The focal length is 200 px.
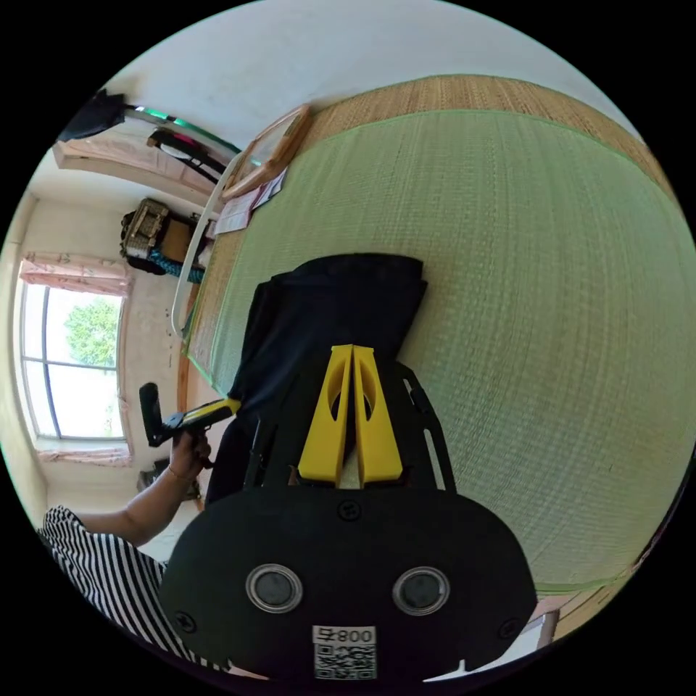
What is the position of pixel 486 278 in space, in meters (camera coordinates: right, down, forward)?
(0.178, -0.098, 0.222)

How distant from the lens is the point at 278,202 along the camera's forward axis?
50.6 cm

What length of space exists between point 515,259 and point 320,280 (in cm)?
31.0

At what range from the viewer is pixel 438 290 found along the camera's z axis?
25.7 cm

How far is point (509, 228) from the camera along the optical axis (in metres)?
0.200

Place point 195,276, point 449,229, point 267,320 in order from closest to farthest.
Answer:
point 449,229
point 267,320
point 195,276

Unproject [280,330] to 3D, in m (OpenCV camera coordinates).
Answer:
(-0.141, -0.046, 0.395)

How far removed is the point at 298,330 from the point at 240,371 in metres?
0.189

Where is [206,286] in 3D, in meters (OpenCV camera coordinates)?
(-0.646, -0.304, 0.753)

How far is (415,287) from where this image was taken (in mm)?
259

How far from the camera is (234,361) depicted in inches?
20.79

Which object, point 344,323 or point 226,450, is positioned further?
point 226,450

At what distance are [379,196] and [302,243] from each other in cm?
20.0

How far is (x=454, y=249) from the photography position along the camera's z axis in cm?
24.6

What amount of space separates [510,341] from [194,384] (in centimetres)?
369.8

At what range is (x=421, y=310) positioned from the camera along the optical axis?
268 mm

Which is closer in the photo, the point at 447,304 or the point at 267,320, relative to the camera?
the point at 447,304

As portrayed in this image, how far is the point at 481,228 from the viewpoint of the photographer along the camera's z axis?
22.3 cm

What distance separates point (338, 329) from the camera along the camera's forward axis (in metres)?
0.325

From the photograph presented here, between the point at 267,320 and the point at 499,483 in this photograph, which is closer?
the point at 499,483

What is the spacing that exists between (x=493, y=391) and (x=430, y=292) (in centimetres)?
15.4

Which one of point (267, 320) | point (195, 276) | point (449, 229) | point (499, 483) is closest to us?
point (499, 483)

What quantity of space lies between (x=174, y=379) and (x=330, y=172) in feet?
12.546
